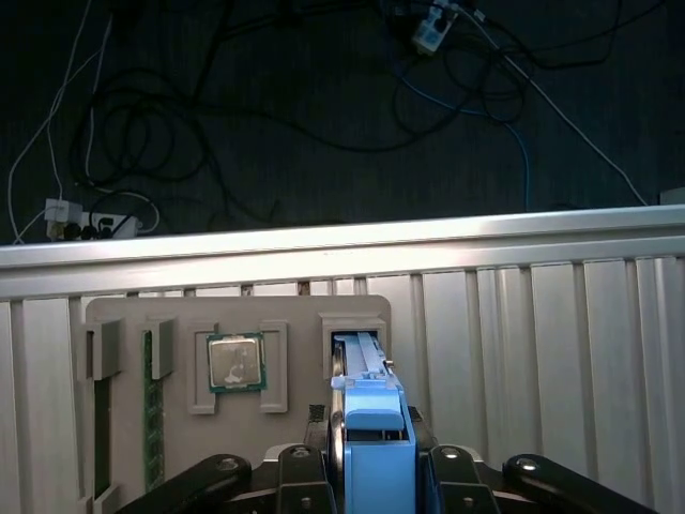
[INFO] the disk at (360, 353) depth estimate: 19.4 centimetres
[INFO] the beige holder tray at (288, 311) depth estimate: 28.8 centimetres
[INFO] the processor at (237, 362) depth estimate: 27.6 centimetres
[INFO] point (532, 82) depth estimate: 116.0 centimetres
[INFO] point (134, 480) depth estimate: 27.9 centimetres
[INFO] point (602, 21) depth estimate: 116.3 centimetres
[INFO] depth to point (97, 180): 111.2 centimetres
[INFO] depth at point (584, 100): 116.2 centimetres
